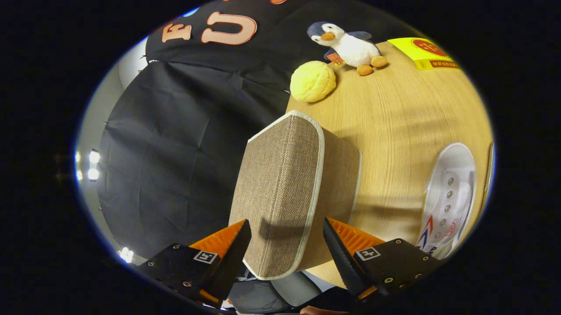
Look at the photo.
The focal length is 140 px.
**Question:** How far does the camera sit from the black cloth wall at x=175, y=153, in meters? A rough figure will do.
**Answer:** 0.72

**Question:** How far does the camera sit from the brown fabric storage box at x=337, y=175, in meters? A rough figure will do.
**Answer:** 0.21

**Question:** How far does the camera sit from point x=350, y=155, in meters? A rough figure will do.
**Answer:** 0.24

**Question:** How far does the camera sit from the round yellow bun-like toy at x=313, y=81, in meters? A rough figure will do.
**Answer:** 0.34

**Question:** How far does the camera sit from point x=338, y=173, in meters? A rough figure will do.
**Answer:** 0.21

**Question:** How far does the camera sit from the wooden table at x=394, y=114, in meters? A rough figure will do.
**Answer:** 0.21

